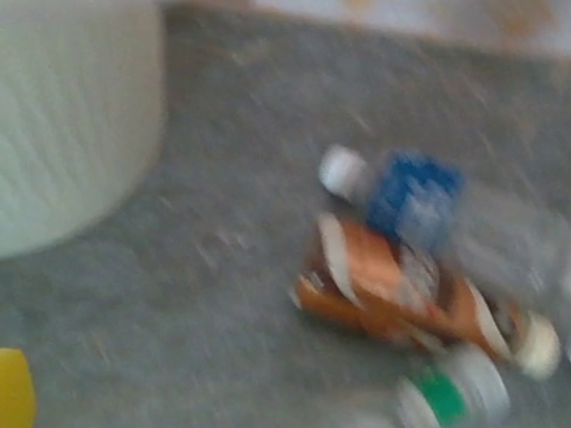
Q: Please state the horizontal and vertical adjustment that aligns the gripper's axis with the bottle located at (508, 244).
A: The gripper should go 10.9 cm to the right and 14.7 cm down.
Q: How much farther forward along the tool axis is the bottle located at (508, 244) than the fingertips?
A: Around 23.7 cm forward.
